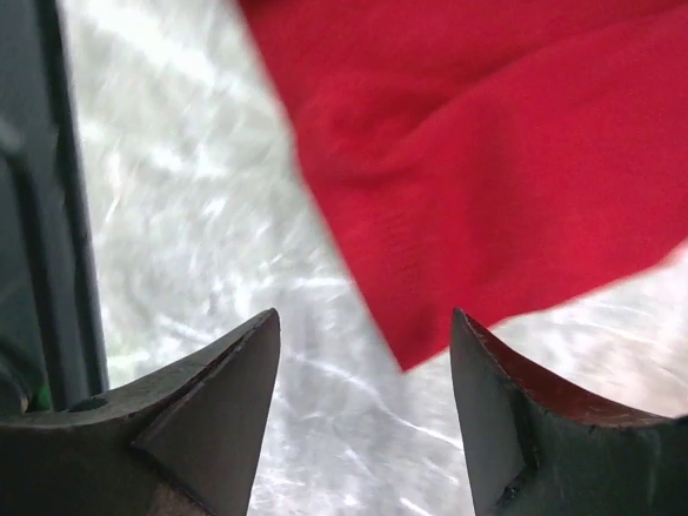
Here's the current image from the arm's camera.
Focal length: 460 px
1. Gripper needs to go left or right to reach the fabric @ (514, 146)?
right
2. How far must you still advance to be level with the fabric @ (514, 146)? In centimetres, please. Leave out the unit.
6.3
